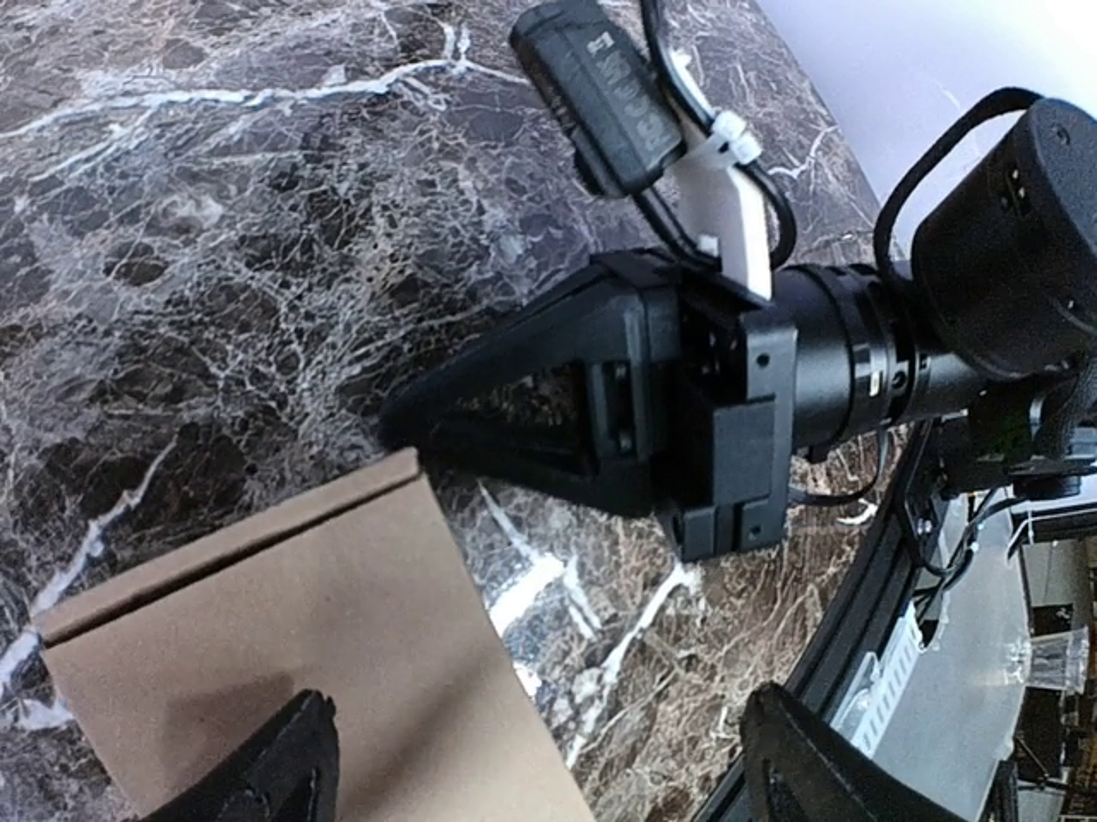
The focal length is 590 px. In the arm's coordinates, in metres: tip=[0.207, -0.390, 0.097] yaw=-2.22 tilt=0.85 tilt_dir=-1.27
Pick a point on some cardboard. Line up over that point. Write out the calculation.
Cardboard: at (340, 595)
Going straight down, the gripper lands at: (464, 690)
Offset right in the picture ≈ -0.028 m
Offset up in the picture ≈ 0.022 m
Picture right, in the arm's axes = (cos(yaw), sin(yaw)) = (cos(-2.22), sin(-2.22)) = (-0.605, -0.797)
Picture up, in the arm's axes = (-sin(yaw), cos(yaw)) = (0.797, -0.605)
Move = offset right * picture right + offset up * picture up = -0.028 * (-0.605, -0.797) + 0.022 * (0.797, -0.605) = (0.034, 0.009) m
New position = tip + move = (0.207, -0.390) + (0.034, 0.009) = (0.241, -0.381) m
Distance to move = sqrt(0.034^2 + 0.009^2) = 0.035 m
Lined up before moving (within 0.02 m)? 0.035 >= 0.02, so no
